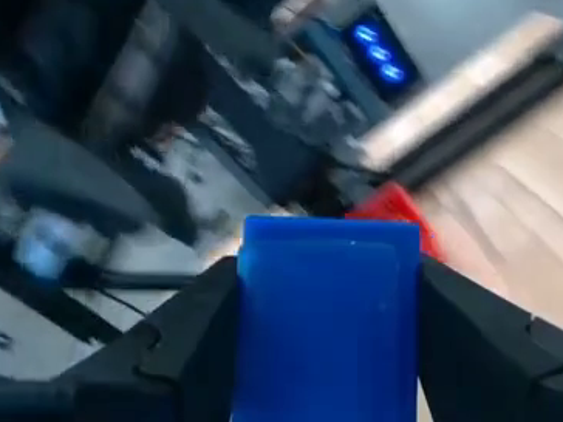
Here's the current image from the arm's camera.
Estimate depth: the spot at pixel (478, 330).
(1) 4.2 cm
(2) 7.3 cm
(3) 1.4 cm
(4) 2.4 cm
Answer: 2
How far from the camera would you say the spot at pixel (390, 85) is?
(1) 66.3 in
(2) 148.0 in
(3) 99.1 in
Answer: 3
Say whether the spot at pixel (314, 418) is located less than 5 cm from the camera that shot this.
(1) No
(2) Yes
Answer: 1
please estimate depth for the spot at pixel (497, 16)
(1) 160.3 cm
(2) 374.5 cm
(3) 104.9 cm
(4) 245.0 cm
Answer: 4
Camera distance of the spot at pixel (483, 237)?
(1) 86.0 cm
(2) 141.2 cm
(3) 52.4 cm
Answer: 3
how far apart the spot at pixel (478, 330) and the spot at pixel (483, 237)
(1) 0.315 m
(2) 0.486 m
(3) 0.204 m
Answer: 2
